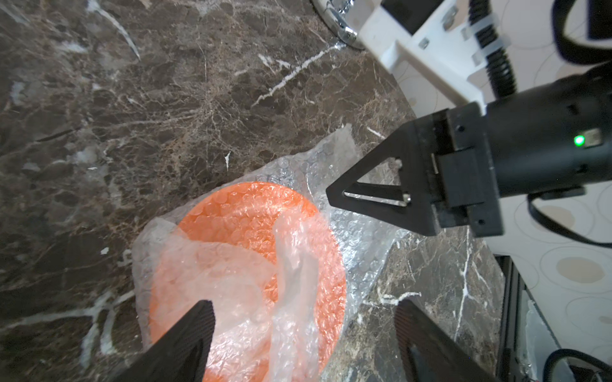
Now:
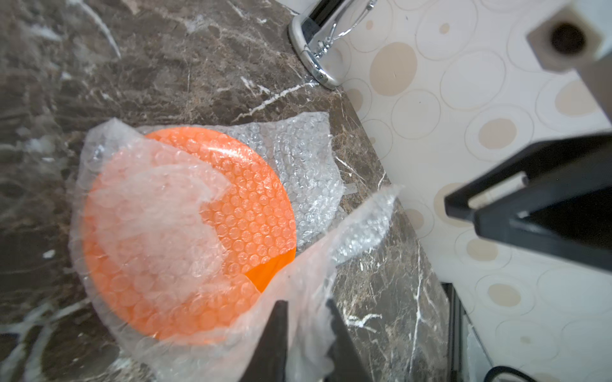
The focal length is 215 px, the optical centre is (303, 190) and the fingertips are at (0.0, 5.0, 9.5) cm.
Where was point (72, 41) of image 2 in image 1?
[96, 51]
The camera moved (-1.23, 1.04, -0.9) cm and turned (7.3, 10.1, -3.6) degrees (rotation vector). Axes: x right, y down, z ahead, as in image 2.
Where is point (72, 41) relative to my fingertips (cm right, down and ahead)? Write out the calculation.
Match in image 1: (96, 51)
Lens distortion: small
Without the rotation = (96, 51) rotated by (-7.3, -10.1, 3.6) degrees = (41, 49)
Parallax in x = 41 - 72 = -31 px
Pixels from centre = 41 - 303 = -262 px
Depth = (focal length * move right - pixels from centre * move ahead) / parallax = (215 * (-1.23) - (-262) * (-0.9)) / (-31) = (-264.45 - 235.8) / (-31) = -500.25 / (-31) = 16.1 cm
Right of the camera ~ -17.4 cm
Down from the camera ~ -10.6 cm
From the fingertips = (right, down, depth) - fingertips = (-17.4, -10.6, 16.1) - (0.0, 5.0, 9.5) = (-17.4, -15.6, 6.6) cm
Would the fingertips close on that exact spot? no
